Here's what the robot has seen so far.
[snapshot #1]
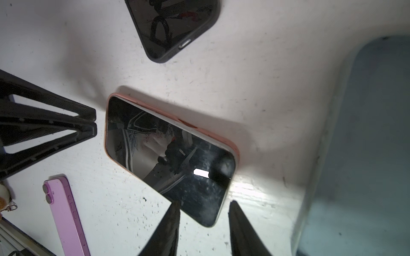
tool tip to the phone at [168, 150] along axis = 4.4 cm
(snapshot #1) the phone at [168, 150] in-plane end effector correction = 3.0 cm to the left; 1.1 cm up
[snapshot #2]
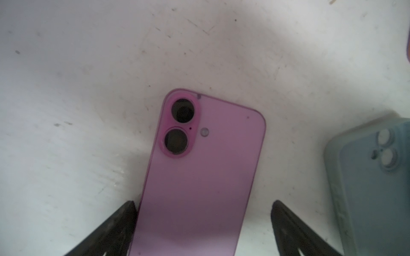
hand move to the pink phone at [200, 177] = 0.2 cm to the left; 1.4 cm up; 1.1 cm forward
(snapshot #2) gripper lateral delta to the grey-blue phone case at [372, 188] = 14.4 cm to the right
